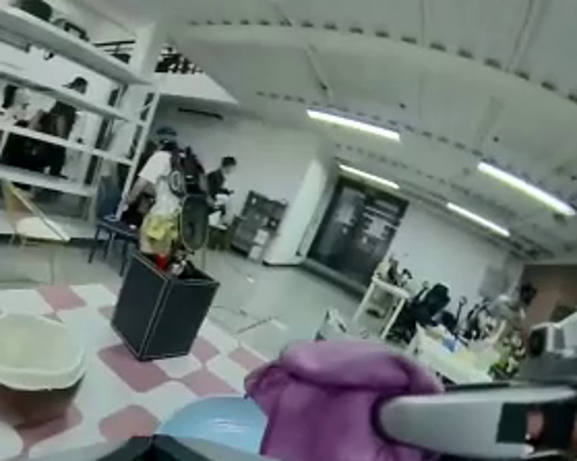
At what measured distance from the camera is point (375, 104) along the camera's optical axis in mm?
4054

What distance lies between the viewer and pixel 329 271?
18.800 feet

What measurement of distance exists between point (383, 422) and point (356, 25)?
329.4 cm

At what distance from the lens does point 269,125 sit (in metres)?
5.564

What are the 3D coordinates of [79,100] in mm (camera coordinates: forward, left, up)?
(2187, 1625, 1190)

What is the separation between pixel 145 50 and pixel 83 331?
3.623 metres

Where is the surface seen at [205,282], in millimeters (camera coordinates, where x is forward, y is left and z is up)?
(374, 98, -63)

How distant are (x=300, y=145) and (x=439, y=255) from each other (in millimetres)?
2923

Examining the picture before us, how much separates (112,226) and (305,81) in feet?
9.695

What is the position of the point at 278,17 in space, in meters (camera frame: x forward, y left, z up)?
(2.956, -0.042, 2.059)

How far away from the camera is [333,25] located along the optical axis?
113.06 inches

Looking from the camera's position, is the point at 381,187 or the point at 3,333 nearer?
the point at 3,333

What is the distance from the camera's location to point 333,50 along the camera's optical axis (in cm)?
312.7

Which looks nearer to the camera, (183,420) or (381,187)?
(183,420)

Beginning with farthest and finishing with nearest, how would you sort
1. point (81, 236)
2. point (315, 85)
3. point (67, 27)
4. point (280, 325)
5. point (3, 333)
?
point (315, 85)
point (280, 325)
point (81, 236)
point (67, 27)
point (3, 333)

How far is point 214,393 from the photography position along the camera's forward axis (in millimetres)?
348

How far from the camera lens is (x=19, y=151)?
223.4 centimetres

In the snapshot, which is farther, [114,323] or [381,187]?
[381,187]

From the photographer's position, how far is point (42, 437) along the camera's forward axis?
15.6 centimetres

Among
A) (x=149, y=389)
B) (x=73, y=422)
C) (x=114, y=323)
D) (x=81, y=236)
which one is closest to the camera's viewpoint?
(x=73, y=422)

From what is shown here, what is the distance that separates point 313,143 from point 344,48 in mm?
2476

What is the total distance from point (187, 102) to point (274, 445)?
623.1cm

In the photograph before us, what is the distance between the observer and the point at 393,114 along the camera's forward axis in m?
4.137
